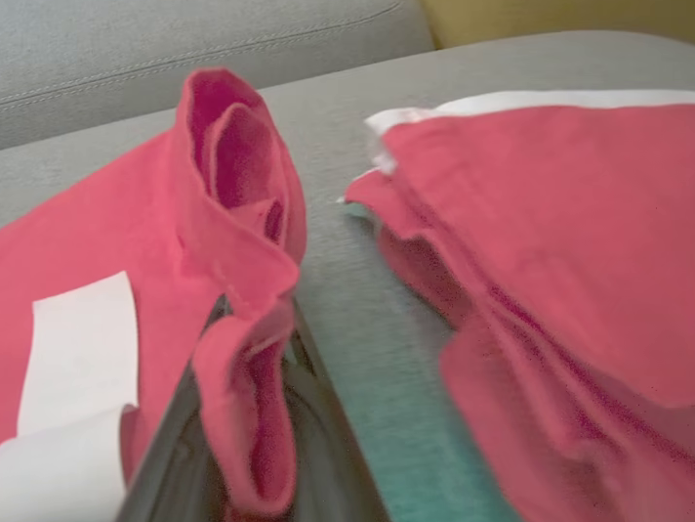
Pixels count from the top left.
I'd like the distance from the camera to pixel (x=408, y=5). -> Approx. 0.466 meters.
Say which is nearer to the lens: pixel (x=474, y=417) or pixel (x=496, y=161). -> Pixel (x=474, y=417).
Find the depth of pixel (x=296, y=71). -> Approx. 0.424 meters.
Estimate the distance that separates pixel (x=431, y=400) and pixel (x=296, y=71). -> Approx. 0.355 meters.
